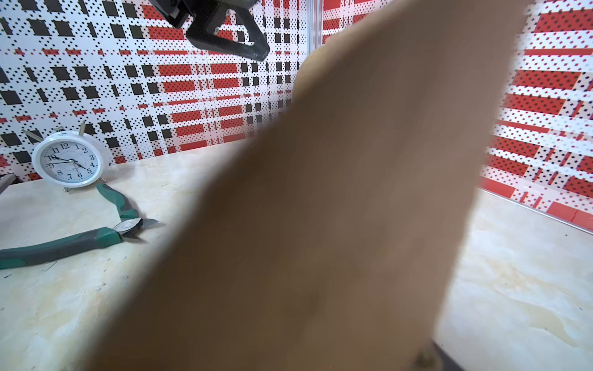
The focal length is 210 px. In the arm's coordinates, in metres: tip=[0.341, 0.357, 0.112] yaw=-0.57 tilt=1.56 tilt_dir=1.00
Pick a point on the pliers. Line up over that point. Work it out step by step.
Pliers: pixel (102, 237)
Where the gripper would land: below the image
Error right in the image ≈ -0.233 m
Error up in the image ≈ 0.133 m
Image right, in the arm's axes = (cos(yaw), sin(yaw)) = (cos(-0.57), sin(-0.57)) = (0.842, -0.540)
Image up, in the arm's axes = (-sin(yaw), cos(yaw)) = (0.540, 0.842)
Move = error right × image right + error up × image up = -0.233 × (0.842, -0.540) + 0.133 × (0.540, 0.842) = (-0.124, 0.238) m
Target = tip + move = (0.341, 0.357) + (-0.124, 0.238) = (0.217, 0.595) m
Length of the move = √((-0.124)² + 0.238²) = 0.268 m
Lined up before moving (within 0.02 m)? 0.268 ≥ 0.02, so no
